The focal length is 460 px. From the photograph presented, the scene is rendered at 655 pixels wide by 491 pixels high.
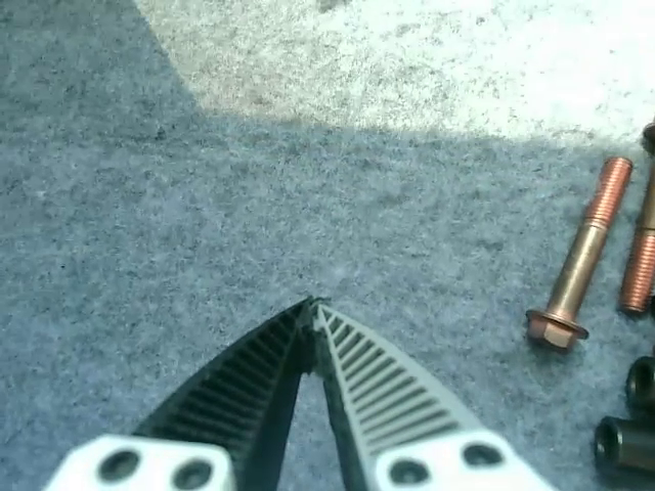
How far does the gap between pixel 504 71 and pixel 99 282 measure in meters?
0.19

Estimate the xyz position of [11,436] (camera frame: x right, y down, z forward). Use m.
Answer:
(-0.128, 0.078, 0.187)

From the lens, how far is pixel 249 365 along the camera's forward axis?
104mm

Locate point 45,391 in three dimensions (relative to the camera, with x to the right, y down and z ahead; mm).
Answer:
(-114, 59, 188)

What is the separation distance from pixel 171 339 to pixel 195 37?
0.13m

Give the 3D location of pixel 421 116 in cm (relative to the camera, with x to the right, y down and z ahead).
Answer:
(3.8, -5.2, 18.7)

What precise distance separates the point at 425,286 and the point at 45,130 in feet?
0.60

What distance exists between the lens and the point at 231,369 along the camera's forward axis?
0.10 metres

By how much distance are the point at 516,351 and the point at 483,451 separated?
9.9 cm

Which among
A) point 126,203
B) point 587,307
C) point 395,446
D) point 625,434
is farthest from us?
point 126,203

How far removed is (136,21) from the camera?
0.21 m

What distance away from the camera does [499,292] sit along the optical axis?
17.1cm

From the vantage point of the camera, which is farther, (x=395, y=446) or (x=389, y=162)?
(x=389, y=162)

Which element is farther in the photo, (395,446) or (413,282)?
(413,282)

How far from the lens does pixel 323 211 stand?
0.18 metres

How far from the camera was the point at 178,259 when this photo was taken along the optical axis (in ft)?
0.62

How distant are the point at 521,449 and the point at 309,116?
5.87 inches

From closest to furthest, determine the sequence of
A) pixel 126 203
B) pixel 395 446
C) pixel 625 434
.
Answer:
1. pixel 395 446
2. pixel 625 434
3. pixel 126 203

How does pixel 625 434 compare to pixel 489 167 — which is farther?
pixel 489 167

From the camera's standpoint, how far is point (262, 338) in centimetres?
11.4

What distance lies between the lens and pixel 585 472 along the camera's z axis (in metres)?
0.16

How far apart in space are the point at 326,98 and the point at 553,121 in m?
0.09

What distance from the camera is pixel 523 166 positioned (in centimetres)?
17.8
